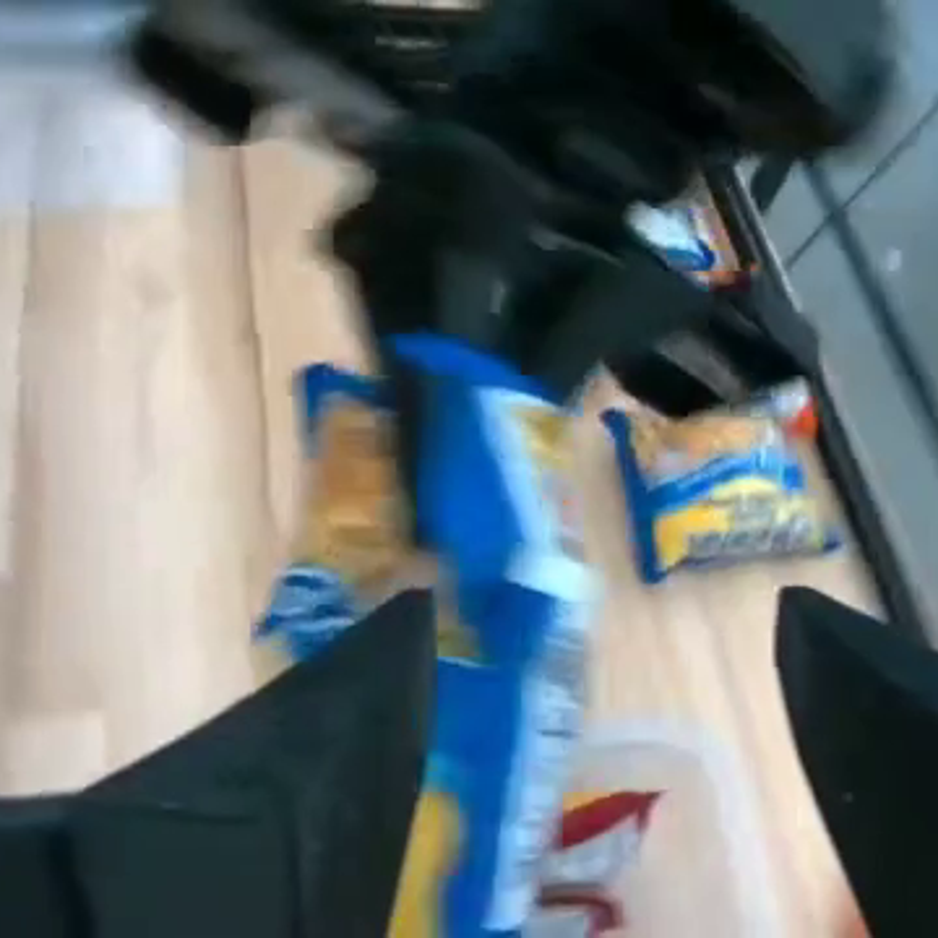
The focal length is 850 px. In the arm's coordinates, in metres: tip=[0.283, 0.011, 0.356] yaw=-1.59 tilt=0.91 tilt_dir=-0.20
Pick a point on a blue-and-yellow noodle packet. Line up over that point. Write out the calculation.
Blue-and-yellow noodle packet: at (717, 496)
Spot straight below the gripper: (544, 699)
Gap right in the image ≈ 0.183 m
Gap up in the image ≈ 0.220 m
Image right, in the arm's axes = (cos(yaw), sin(yaw)) = (cos(-1.59), sin(-1.59)) = (-0.019, -1.000)
Image up, in the arm's axes = (-sin(yaw), cos(yaw)) = (1.000, -0.019)
Move = gap right × image right + gap up × image up = 0.183 × (-0.019, -1.000) + 0.220 × (1.000, -0.019) = (0.217, -0.187) m
Target = tip + move = (0.283, 0.011) + (0.217, -0.187) = (0.500, -0.176) m
Distance to move = √(0.217² + (-0.187)²) = 0.286 m
Already lined up (within 0.02 m)? 0.286 ≥ 0.02, so no
